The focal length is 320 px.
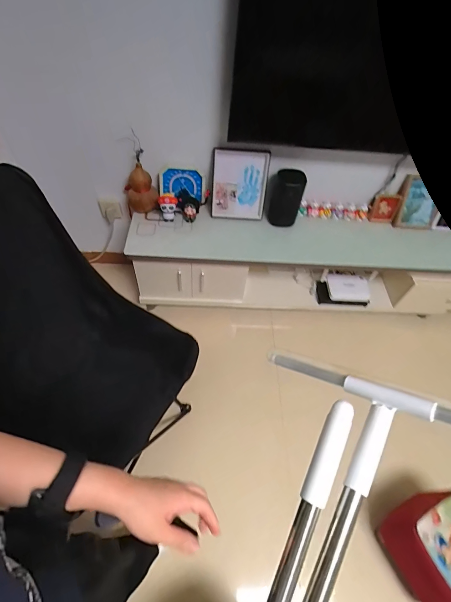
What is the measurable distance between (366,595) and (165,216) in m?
1.58

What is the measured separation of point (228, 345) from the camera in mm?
1577

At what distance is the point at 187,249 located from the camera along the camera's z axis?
1464 millimetres

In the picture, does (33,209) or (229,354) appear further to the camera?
(229,354)

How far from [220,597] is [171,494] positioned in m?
0.96

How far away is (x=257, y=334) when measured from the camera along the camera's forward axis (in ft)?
5.25

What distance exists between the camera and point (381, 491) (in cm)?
122.4

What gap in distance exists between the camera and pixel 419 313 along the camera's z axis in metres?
1.58

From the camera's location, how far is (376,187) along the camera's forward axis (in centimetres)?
135.6

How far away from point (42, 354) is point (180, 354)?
433mm

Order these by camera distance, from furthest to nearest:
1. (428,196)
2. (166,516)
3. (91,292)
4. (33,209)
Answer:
1. (428,196)
2. (91,292)
3. (33,209)
4. (166,516)

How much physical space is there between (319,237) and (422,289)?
518 mm

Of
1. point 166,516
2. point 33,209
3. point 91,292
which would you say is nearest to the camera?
point 166,516

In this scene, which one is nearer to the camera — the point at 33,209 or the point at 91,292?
the point at 33,209

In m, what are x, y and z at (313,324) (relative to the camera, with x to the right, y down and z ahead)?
(0.479, 0.128, 1.727)

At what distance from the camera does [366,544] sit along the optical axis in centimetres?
116.1

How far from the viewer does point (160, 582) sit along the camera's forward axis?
1022 mm

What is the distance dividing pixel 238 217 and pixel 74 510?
4.082 feet

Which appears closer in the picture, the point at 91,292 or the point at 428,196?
the point at 91,292

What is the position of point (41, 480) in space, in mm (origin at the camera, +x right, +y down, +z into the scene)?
(-187, 182, 323)

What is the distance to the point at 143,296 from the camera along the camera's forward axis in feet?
4.93

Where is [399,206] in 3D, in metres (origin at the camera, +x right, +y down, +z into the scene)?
(0.762, -0.412, 1.389)

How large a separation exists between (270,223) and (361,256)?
1.517 feet
